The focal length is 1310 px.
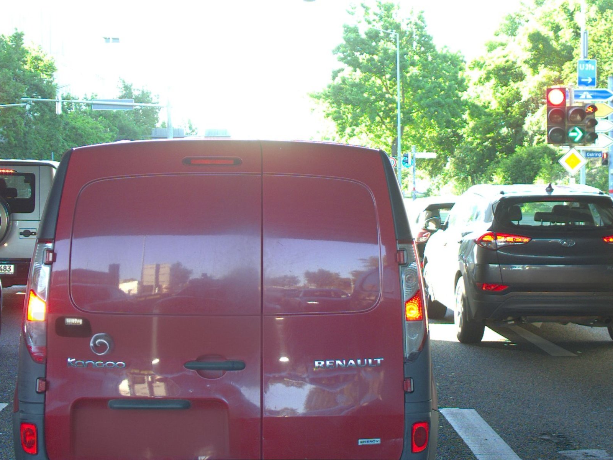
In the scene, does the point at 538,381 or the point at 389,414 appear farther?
the point at 538,381

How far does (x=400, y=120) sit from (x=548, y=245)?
65.2 meters

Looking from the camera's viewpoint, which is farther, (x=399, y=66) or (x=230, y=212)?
(x=399, y=66)

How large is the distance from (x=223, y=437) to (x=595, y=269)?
827 cm

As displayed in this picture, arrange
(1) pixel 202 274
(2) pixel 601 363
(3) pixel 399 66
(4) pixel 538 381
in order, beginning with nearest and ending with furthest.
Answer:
1. (1) pixel 202 274
2. (4) pixel 538 381
3. (2) pixel 601 363
4. (3) pixel 399 66

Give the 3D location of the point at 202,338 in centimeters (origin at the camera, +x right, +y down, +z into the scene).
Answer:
(-40, 42, 508)

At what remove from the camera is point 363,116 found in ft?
241

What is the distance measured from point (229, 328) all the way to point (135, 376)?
0.42 meters

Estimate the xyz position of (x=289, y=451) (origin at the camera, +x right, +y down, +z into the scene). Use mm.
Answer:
(-67, 847, 5062)

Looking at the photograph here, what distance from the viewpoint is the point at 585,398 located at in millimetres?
10216

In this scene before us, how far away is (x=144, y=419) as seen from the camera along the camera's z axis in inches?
199

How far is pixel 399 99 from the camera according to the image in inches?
2873

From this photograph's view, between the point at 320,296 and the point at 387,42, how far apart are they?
69.5 m

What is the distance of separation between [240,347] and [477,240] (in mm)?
8309

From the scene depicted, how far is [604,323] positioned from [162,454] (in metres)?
8.56

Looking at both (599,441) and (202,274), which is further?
(599,441)

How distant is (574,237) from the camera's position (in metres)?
12.7

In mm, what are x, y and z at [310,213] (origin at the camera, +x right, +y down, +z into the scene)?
(14, -65, 5129)

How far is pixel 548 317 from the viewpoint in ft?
41.7

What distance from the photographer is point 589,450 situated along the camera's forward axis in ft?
26.9

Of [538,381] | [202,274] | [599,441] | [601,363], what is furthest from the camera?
[601,363]

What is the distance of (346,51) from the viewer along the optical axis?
76039 mm

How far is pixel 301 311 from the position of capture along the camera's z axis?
16.7 ft
